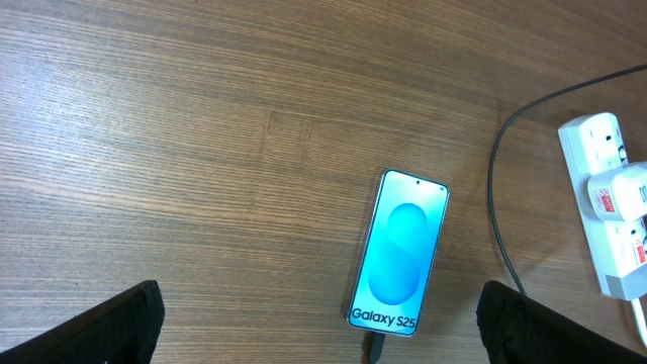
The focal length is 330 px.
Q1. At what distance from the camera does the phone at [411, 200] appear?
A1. about 30.4 centimetres

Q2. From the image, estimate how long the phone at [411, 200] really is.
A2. about 14.6 centimetres

